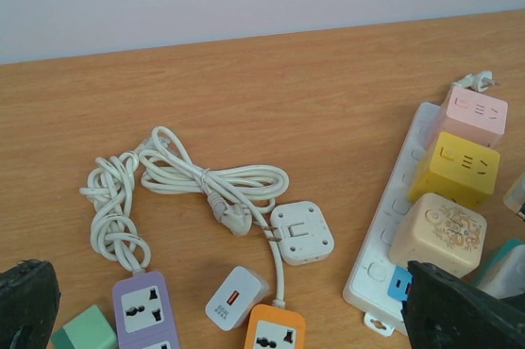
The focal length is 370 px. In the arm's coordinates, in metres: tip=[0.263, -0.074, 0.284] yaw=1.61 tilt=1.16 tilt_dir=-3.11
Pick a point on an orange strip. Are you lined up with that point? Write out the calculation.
Orange strip: pixel (272, 343)
Going straight down, the gripper lands: below the image
Gap right in the image: about 0.043 m
Gap up in the image: about 0.043 m
Image right, in the arm's axes = (cos(yaw), sin(yaw)) = (cos(1.61), sin(1.61)) = (-0.039, 0.999)
Image up, in the arm's axes = (-sin(yaw), cos(yaw)) = (-0.999, -0.039)
Move = gap right * image right + gap up * image up = 0.043 * (-0.039, 0.999) + 0.043 * (-0.999, -0.039) = (-0.045, 0.041) m
Goal = tip + move = (0.263, -0.074) + (-0.045, 0.041) = (0.218, -0.033) m
Distance to move = sqrt((-0.045)^2 + 0.041^2) = 0.061 m
Lined up (within 0.02 m)? 0.061 >= 0.02, so no
